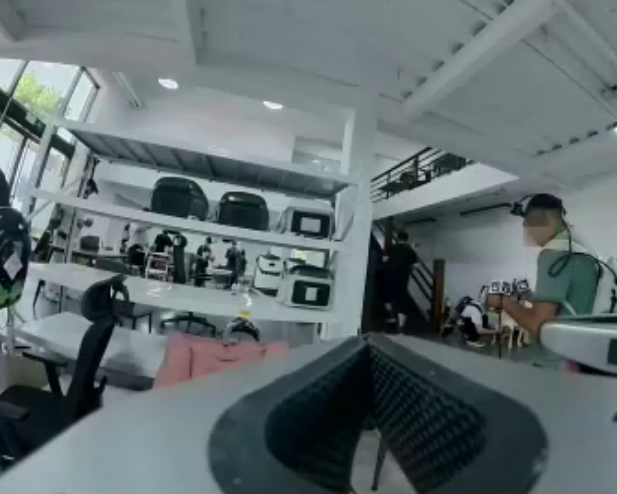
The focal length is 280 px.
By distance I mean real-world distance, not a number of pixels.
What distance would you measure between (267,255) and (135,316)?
4809mm

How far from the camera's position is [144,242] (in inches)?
214.93

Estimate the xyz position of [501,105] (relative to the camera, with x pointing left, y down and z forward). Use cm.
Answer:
(-172.5, -123.0, 189.2)

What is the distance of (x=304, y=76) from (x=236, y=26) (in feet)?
2.308

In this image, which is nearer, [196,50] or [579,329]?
[579,329]

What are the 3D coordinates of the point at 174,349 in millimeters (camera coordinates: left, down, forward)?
(670, 518, 1360)

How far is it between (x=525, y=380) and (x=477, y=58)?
1977mm

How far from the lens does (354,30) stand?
152.2cm

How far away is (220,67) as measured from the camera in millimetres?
1984

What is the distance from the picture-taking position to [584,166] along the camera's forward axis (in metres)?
2.351

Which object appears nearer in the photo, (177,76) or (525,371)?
(525,371)

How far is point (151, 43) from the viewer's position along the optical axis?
6.023 feet

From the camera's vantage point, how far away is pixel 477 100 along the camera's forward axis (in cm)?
192.4

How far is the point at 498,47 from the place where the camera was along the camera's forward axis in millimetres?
1134

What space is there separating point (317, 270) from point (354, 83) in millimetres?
1652

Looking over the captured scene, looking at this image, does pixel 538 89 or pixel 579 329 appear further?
pixel 538 89

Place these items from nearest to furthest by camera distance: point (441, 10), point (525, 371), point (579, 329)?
point (525, 371), point (579, 329), point (441, 10)

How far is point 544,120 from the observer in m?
1.900

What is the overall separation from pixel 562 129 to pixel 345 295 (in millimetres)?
2760

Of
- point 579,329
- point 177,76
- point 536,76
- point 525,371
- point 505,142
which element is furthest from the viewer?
point 505,142

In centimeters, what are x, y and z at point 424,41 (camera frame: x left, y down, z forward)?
(-76.9, -141.0, 146.5)

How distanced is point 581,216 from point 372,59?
3.796 m

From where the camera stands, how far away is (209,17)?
1.579 meters
